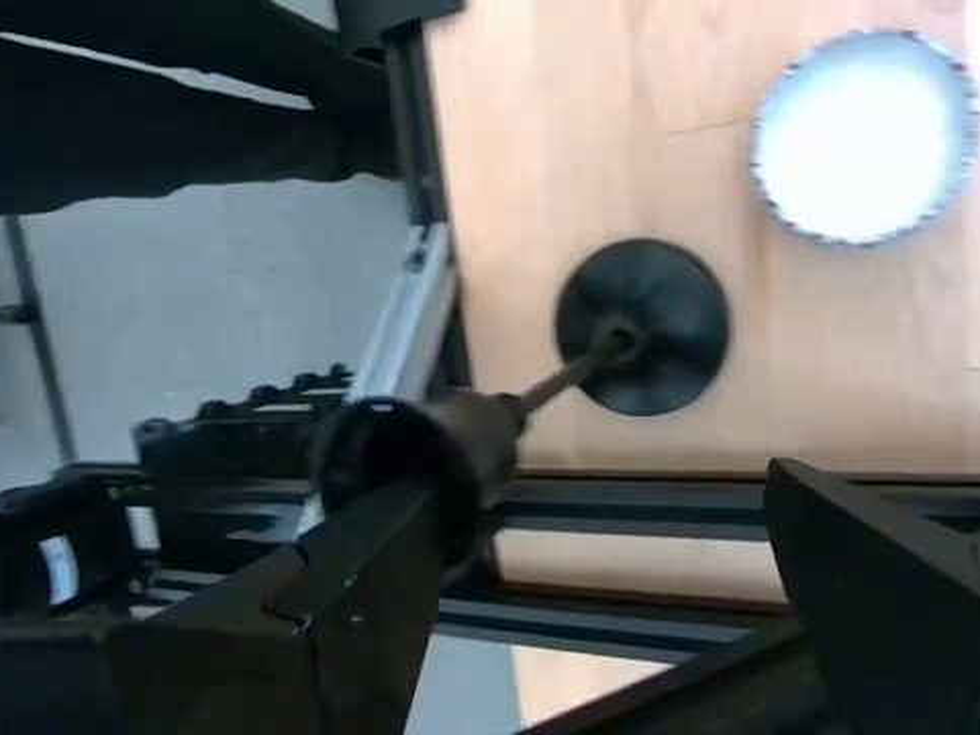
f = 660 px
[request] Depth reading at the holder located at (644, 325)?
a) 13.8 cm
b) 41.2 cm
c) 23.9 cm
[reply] c) 23.9 cm
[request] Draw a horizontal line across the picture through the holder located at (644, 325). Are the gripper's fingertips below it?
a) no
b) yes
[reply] b) yes
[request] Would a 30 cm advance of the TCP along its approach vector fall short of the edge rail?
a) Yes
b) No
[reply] b) No
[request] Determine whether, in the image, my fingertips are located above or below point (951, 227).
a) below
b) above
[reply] a) below
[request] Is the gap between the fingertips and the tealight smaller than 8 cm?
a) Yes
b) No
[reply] b) No
